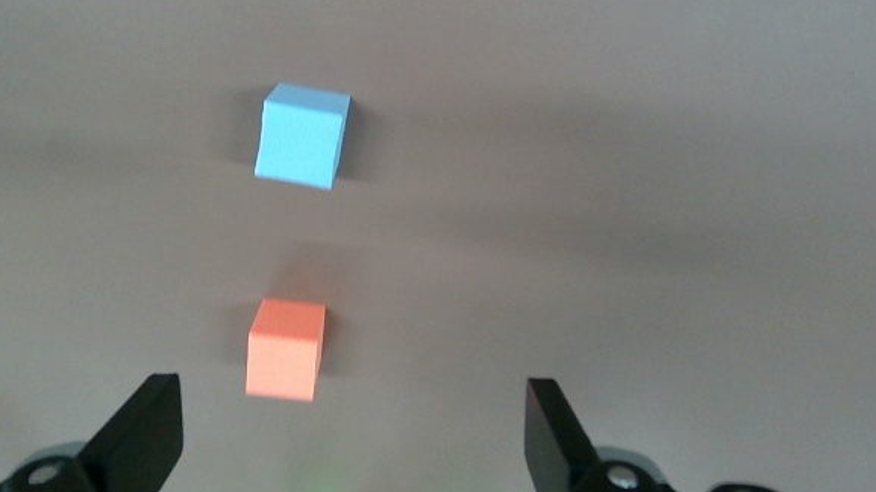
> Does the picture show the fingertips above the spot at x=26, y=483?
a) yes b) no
a)
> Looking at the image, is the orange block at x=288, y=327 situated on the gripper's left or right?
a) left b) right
a)
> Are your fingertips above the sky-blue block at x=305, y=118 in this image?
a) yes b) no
b)
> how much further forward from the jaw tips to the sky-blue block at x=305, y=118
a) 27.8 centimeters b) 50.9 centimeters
a)
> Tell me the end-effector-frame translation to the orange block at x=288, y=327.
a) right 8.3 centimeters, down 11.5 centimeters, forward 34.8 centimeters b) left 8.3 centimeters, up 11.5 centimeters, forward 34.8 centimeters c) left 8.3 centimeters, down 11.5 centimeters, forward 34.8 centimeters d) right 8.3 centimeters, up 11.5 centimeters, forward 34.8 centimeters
c)
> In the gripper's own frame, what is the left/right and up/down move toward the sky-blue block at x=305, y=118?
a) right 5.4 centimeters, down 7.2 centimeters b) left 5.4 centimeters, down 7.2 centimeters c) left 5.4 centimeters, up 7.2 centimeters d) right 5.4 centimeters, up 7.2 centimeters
c)
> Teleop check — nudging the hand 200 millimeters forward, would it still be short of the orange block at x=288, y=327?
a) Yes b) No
a)
